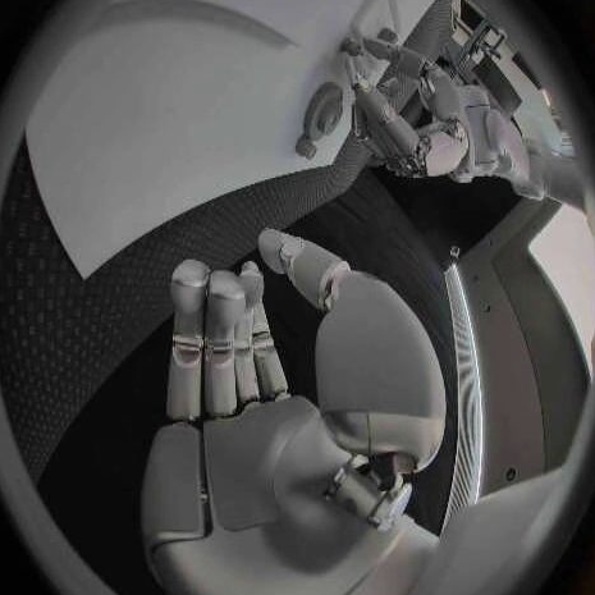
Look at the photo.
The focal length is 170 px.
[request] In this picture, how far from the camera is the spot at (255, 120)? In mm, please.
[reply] approximately 111mm
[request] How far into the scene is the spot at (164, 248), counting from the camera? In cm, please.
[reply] approximately 12.8cm
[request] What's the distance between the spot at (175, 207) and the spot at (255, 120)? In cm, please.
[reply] approximately 8.6cm
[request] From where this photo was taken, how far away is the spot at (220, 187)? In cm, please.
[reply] approximately 13.7cm
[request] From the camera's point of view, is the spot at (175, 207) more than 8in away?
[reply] nope
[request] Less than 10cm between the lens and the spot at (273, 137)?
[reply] nope
